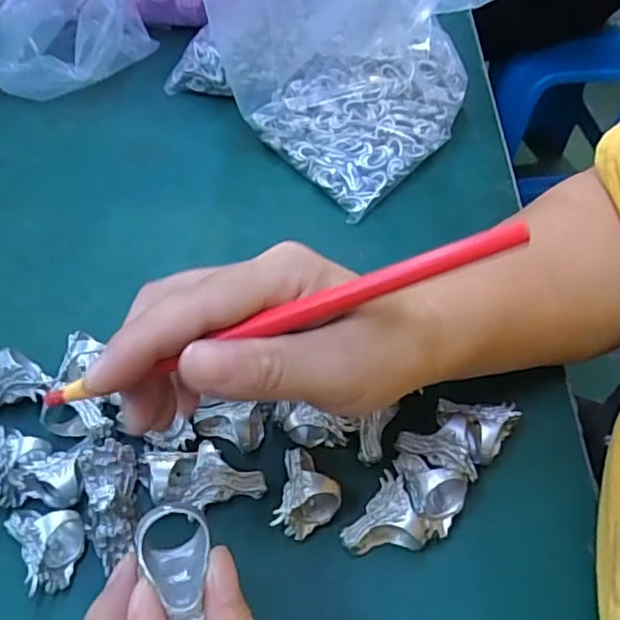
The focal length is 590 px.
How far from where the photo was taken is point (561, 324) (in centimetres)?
28.3

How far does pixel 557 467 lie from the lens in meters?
0.297

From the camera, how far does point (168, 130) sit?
1.470 feet

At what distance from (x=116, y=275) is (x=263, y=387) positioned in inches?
8.45

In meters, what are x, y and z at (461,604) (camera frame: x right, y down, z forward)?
(0.067, 0.132, 0.261)

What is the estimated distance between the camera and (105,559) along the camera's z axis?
10.23 inches

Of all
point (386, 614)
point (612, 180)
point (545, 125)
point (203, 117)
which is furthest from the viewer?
point (545, 125)

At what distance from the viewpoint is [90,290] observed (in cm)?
35.9

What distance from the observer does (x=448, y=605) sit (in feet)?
0.857

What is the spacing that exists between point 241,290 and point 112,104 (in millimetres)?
346

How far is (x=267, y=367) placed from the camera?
7.27 inches

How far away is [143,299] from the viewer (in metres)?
0.210

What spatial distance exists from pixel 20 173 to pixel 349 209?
0.772 ft

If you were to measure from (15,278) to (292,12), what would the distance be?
0.913 ft

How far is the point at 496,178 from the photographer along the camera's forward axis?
413mm

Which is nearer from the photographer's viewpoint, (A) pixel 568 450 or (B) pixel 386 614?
(B) pixel 386 614

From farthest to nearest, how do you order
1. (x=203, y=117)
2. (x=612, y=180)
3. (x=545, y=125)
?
1. (x=545, y=125)
2. (x=203, y=117)
3. (x=612, y=180)

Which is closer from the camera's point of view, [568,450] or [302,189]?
[568,450]

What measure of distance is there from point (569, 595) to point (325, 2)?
41.7cm

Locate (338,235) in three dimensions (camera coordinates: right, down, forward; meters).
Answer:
(0.019, -0.049, 0.386)

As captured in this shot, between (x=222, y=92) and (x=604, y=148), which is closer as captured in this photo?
(x=604, y=148)

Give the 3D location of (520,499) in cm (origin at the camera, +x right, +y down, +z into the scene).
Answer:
(10.4, 9.3, 28.8)
